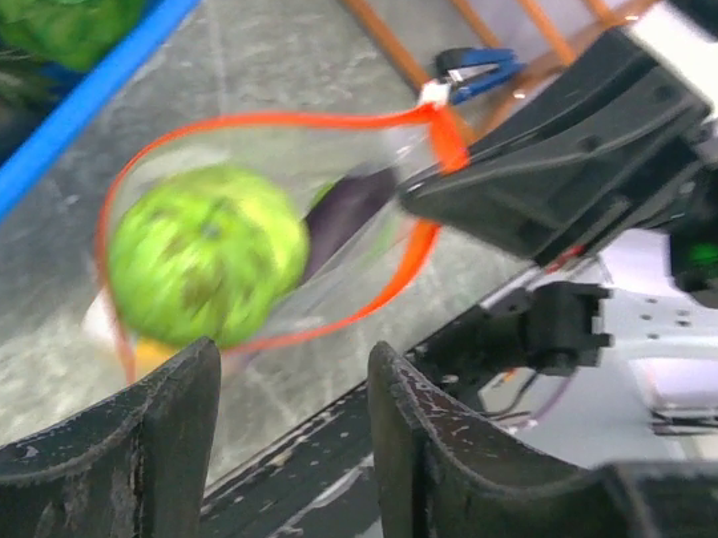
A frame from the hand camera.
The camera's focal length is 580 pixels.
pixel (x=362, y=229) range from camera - 27.7 centimeters
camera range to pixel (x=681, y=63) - 26.2 centimeters
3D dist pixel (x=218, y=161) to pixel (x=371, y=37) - 50.5 centimeters
